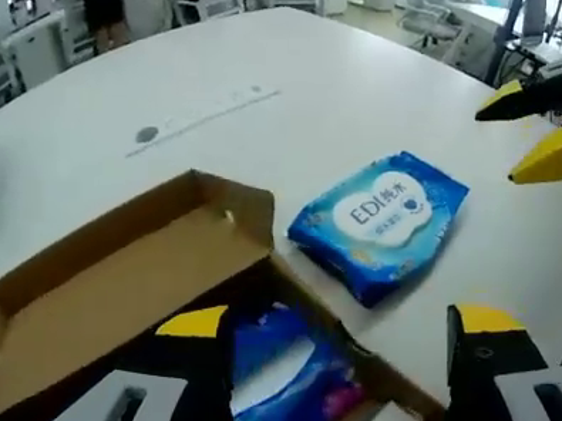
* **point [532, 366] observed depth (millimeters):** 55
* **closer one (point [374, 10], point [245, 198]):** point [245, 198]
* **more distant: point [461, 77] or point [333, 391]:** point [461, 77]
